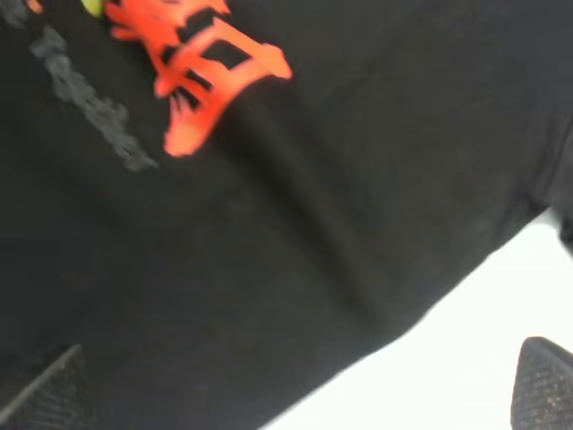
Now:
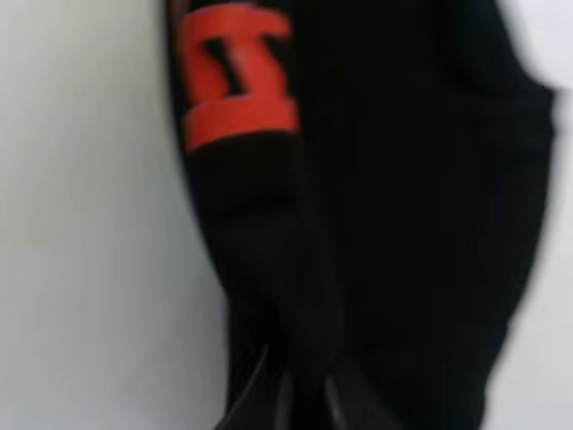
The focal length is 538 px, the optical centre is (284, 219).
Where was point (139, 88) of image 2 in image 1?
out of view
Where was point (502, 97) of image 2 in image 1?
out of view
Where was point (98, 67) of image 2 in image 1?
out of view
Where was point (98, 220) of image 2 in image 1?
out of view
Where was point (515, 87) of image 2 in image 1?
out of view
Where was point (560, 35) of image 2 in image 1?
out of view
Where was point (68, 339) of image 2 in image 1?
out of view
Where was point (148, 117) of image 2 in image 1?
out of view
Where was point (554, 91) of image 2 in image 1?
out of view
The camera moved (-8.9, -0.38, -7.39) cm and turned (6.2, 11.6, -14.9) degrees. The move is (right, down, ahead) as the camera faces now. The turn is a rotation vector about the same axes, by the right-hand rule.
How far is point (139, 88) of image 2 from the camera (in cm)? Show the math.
Same point in image 1: out of view, so can't triangulate
Depth by eye: about 26.8 cm
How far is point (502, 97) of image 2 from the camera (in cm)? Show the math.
Same point in image 1: out of view, so can't triangulate
Depth by eye: about 29.2 cm
